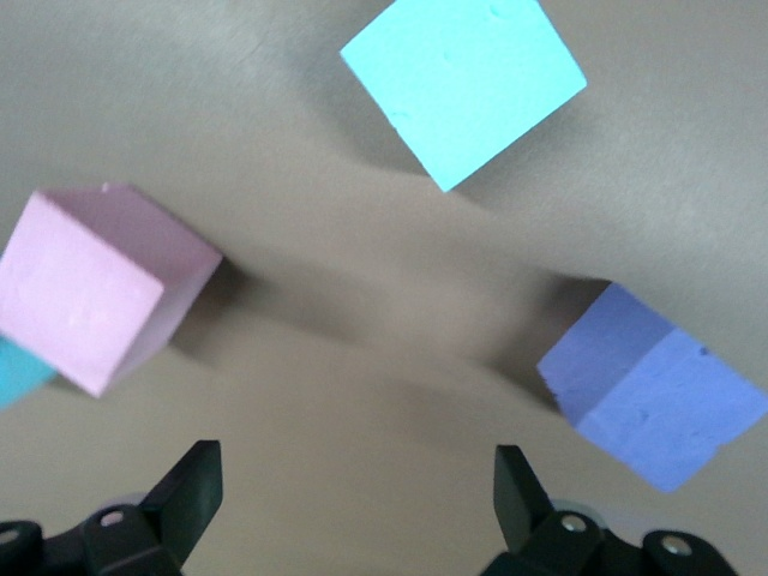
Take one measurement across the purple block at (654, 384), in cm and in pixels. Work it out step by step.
Actual size ~ 5.9 cm
Edge pixels: (605, 449), (690, 338)
Size in the image = sqrt((690 - 605)**2 + (449 - 338)**2) = 140 px
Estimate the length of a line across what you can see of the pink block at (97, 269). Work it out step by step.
Actual size ~ 8.5 cm
Edge pixels: (39, 355), (147, 198)
Size in the image = sqrt((147 - 39)**2 + (355 - 198)**2) = 191 px
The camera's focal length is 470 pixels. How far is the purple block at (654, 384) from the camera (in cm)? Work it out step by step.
Distance = focal length * actual size / size in the image = 470 * 5.9 / 140 = 19.8 cm
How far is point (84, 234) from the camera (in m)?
0.18
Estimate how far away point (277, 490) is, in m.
0.28
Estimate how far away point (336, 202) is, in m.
0.23
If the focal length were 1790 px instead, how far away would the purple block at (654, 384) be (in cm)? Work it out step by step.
Distance = focal length * actual size / size in the image = 1790 * 5.9 / 140 = 75.4 cm
